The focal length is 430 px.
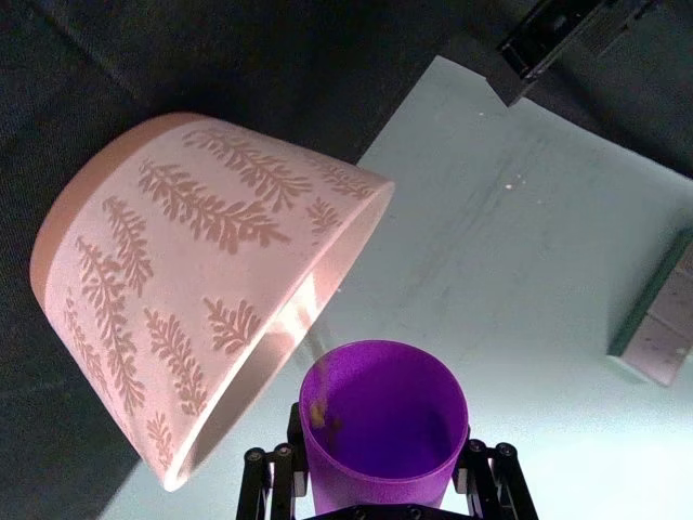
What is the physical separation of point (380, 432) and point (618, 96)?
0.72m

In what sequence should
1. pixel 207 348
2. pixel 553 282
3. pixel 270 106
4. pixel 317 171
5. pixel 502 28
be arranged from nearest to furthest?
pixel 207 348 → pixel 317 171 → pixel 270 106 → pixel 502 28 → pixel 553 282

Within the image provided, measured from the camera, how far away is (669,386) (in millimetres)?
704

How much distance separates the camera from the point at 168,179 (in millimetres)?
120

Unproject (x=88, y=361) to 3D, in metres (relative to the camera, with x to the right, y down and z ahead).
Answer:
(-0.075, 0.029, 0.123)

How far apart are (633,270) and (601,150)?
220 millimetres

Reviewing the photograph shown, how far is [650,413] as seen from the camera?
70.2 cm

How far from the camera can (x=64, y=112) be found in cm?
10.9

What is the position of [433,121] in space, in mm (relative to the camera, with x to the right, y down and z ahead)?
(159, -251, 770)

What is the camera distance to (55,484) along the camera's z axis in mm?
276

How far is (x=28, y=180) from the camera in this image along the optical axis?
113mm

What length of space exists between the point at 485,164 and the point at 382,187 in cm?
68.4

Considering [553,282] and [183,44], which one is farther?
[553,282]

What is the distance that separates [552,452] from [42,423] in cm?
73.1

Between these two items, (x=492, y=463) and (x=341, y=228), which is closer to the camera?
(x=341, y=228)

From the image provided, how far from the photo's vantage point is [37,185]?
116mm

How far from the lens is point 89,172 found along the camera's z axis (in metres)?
0.12

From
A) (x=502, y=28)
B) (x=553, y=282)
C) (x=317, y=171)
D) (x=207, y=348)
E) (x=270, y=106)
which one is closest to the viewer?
(x=207, y=348)

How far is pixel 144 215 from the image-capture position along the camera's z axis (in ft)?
0.38

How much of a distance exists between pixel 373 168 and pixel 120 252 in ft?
2.22

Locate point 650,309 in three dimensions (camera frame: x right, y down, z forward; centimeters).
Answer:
(51.1, 8.2, 70.9)

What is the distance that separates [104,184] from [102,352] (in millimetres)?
47

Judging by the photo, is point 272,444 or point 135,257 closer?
point 135,257
